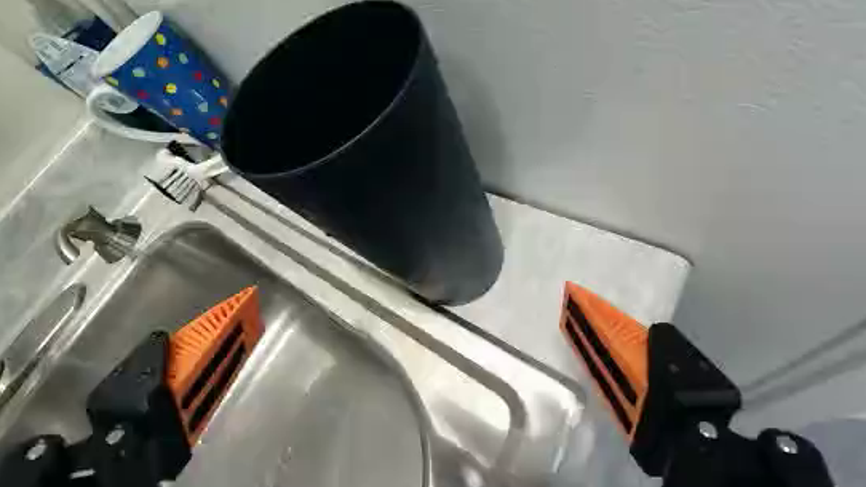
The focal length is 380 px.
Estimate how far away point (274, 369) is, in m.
0.512
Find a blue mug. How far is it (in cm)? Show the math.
Position in the image: (149, 63)
Edge pixels: (152, 111), (193, 46)
Size in the image = √((193 - 152)² + (111 - 46)²) = 77 px
Physical size ≈ 7.8 cm
Distance from the camera = focal length · physical size / size in the image = 380 · 7.8 / 77 = 38.5 cm
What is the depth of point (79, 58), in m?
0.384
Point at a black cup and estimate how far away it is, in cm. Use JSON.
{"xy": [341, 126], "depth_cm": 19.2}
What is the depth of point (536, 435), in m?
0.199
